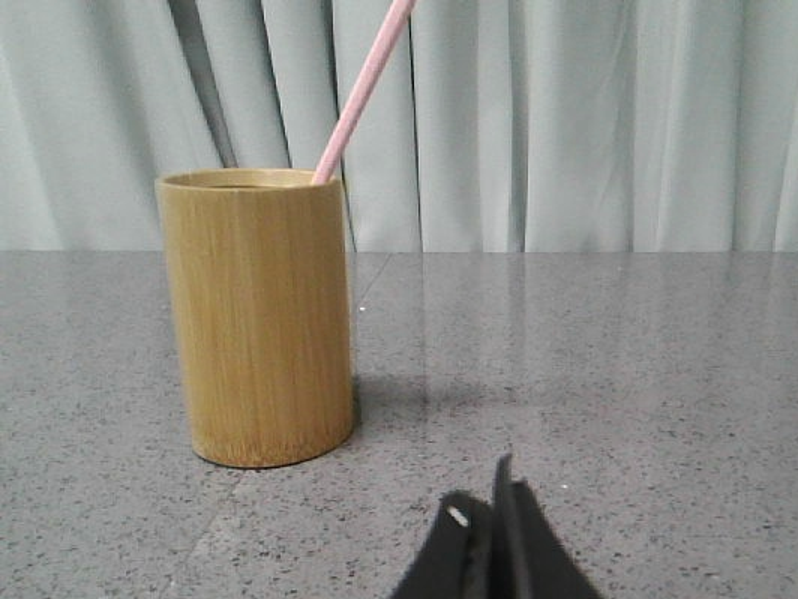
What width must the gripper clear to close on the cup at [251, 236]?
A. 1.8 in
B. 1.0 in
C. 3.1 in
C

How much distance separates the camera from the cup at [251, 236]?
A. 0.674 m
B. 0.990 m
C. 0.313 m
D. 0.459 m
C

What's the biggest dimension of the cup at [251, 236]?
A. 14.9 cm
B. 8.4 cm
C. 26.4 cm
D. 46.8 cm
A

